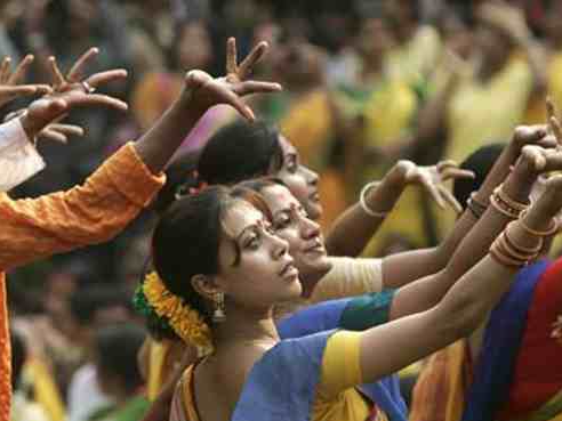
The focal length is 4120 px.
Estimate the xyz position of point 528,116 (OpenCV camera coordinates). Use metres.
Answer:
(1.12, -0.42, 18.68)

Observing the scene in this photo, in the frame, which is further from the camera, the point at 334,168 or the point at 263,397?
the point at 334,168

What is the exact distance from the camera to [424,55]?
21.3 metres

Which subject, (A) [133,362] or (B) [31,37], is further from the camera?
(B) [31,37]

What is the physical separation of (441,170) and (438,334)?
2.89 metres

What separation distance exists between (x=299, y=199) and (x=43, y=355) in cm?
829

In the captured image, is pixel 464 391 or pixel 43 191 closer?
pixel 464 391

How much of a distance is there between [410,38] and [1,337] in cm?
1217

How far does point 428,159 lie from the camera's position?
19450 millimetres

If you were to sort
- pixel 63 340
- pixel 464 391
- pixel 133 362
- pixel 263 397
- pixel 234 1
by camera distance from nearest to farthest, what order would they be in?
pixel 263 397, pixel 464 391, pixel 133 362, pixel 63 340, pixel 234 1

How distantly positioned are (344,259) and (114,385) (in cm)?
448

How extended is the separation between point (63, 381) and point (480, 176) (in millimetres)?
7677

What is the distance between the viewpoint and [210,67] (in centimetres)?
2266

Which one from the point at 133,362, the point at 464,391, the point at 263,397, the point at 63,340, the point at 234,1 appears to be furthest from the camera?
the point at 234,1

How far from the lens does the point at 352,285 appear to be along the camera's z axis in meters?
11.4

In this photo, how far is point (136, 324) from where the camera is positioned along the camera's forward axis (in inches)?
701

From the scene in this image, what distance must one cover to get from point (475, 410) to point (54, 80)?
1.62 metres

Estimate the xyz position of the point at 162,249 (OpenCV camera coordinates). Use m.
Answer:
(-0.27, 0.09, 9.52)

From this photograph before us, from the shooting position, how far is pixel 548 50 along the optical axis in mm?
19228

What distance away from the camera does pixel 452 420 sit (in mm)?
11263

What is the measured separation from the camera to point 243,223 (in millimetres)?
9446

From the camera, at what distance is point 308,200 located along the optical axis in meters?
11.6

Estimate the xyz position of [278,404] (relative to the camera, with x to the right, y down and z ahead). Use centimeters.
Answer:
(-1, 42, 896)
